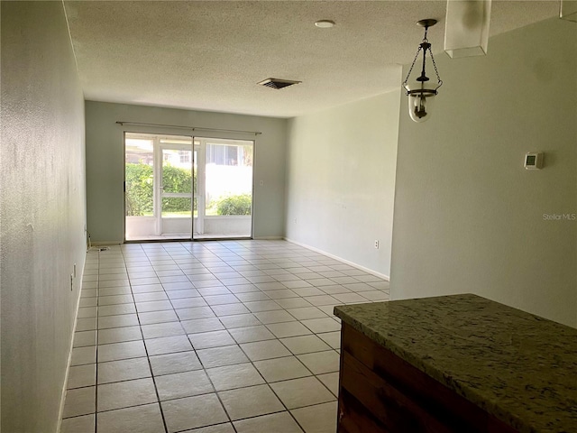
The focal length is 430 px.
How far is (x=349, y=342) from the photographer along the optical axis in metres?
1.49

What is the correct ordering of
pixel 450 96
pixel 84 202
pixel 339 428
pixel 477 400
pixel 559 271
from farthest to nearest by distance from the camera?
pixel 84 202
pixel 450 96
pixel 559 271
pixel 339 428
pixel 477 400

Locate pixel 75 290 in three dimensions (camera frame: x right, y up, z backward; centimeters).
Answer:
(-179, -63, -358)

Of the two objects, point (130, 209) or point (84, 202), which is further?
point (130, 209)

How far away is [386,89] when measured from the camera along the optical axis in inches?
206

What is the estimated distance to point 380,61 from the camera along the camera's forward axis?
396 centimetres

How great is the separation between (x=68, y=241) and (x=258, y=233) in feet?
18.3

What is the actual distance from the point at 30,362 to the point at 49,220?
749 mm

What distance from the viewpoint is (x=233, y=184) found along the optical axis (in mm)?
8672

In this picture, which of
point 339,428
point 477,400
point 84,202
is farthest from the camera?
point 84,202

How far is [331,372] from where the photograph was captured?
280 cm

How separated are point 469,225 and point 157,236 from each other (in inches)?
253

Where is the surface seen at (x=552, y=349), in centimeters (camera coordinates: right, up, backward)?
(78, -39, -125)

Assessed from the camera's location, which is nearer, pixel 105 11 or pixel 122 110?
pixel 105 11

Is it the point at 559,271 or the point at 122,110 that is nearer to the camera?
the point at 559,271

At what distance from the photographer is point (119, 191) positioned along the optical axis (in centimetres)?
729

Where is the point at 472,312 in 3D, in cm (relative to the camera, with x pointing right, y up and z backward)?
(69, -36, -159)

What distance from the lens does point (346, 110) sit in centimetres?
629

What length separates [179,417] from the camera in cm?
223

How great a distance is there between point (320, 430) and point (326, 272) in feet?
11.7

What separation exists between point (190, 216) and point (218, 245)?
4.02ft

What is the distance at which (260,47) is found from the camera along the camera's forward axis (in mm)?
3629

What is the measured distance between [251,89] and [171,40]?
2.06 metres
